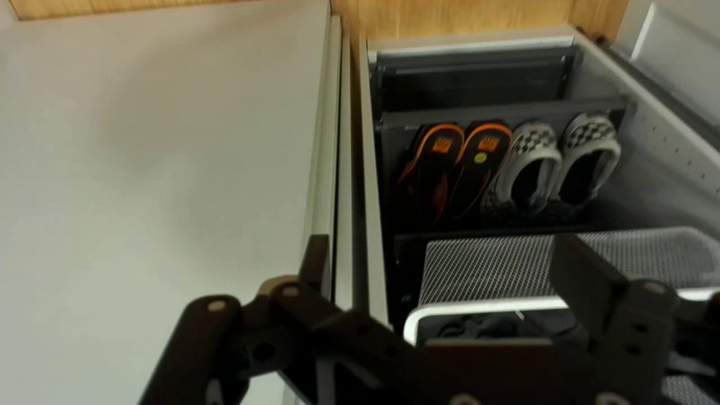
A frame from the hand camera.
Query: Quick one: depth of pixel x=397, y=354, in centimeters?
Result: 8.5 cm
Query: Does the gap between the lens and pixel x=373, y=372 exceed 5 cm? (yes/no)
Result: Yes
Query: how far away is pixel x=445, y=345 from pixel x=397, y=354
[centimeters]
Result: 1.6 cm
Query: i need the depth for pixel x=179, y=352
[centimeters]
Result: 9.2 cm
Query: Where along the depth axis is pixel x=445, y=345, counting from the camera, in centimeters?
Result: 9.5 cm
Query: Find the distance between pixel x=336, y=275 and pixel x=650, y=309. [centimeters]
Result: 27.5 cm
